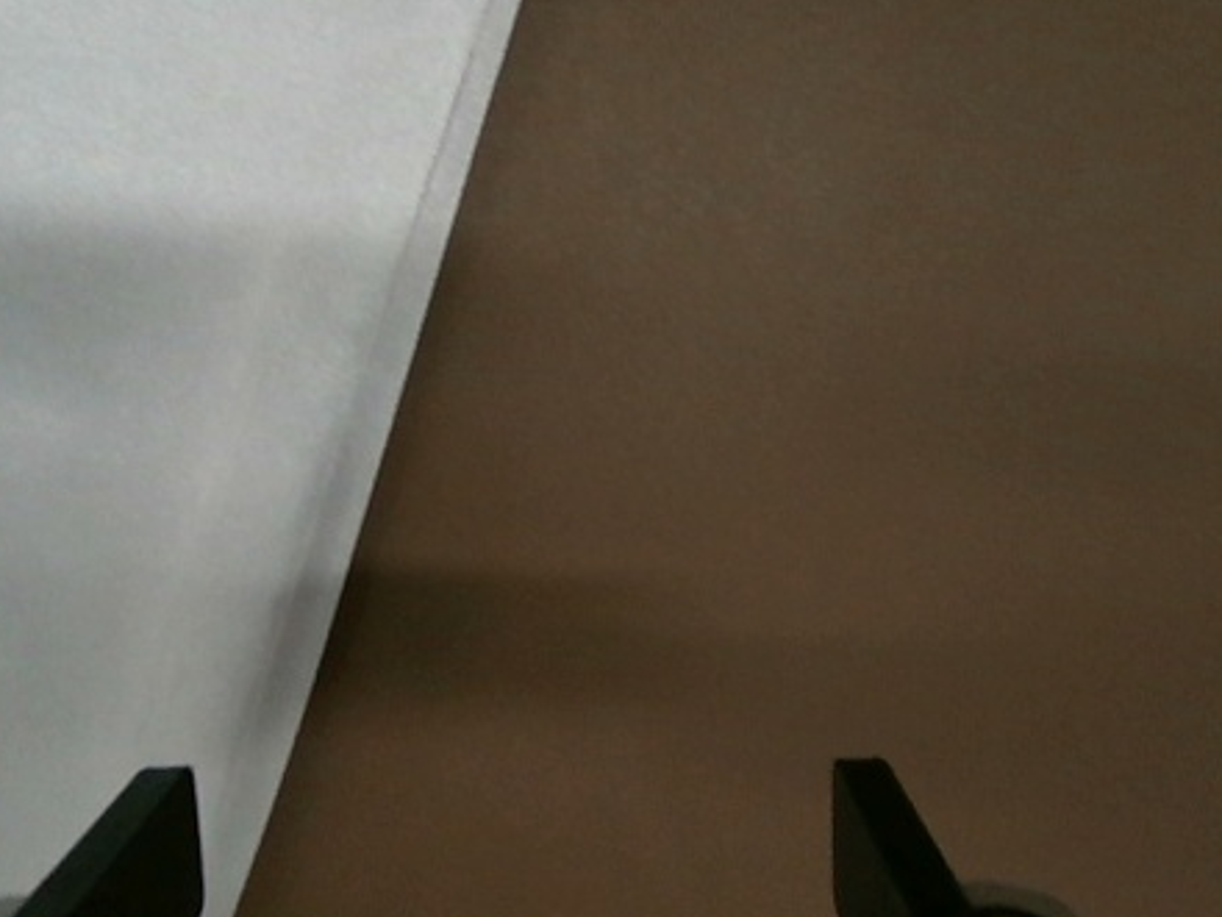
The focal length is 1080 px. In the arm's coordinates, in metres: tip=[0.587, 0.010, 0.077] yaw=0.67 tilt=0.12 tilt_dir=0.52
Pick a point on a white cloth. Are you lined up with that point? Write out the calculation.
White cloth: at (104, 20)
Where the gripper would land: (497, 617)
Error right in the picture ≈ -0.072 m
Error up in the picture ≈ 0.123 m
Picture right, in the arm's axes = (cos(yaw), sin(yaw)) = (cos(0.67), sin(0.67)) = (0.784, 0.621)
Picture up, in the arm's axes = (-sin(yaw), cos(yaw)) = (-0.621, 0.784)
Move = error right * picture right + error up * picture up = -0.072 * (0.784, 0.621) + 0.123 * (-0.621, 0.784) = (-0.133, 0.052) m
Target = tip + move = (0.587, 0.010) + (-0.133, 0.052) = (0.454, 0.062) m
Length of the move = sqrt((-0.133)^2 + 0.052^2) = 0.143 m
Lined up (within 0.02 m)? 0.143 >= 0.02, so no
